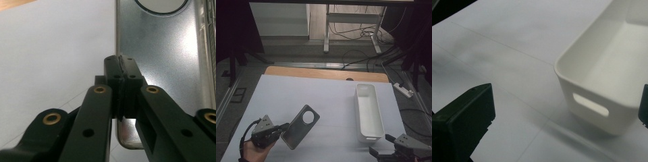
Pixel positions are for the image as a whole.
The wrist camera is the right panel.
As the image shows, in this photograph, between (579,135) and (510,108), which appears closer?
(579,135)

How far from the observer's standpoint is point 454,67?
0.363 metres

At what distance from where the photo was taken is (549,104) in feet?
0.782

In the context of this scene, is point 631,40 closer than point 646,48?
No

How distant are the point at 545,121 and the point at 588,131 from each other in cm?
6.6

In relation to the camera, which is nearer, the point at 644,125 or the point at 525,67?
the point at 644,125

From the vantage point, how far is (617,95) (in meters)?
0.218

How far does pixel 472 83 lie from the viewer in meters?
0.314

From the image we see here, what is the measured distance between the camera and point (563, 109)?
0.228 m

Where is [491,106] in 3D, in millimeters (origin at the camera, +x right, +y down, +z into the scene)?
(-28, 15, 89)

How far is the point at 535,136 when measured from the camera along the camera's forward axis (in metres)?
0.214

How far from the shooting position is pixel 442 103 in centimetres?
30.0

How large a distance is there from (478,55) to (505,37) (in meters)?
0.082

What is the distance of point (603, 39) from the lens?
0.818 feet

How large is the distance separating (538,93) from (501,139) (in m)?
0.093

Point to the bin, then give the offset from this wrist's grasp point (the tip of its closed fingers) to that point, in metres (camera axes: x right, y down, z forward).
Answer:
[592,98], offset (0.031, 0.010, 0.024)

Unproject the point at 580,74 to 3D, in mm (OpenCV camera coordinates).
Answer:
(63, -11, 225)
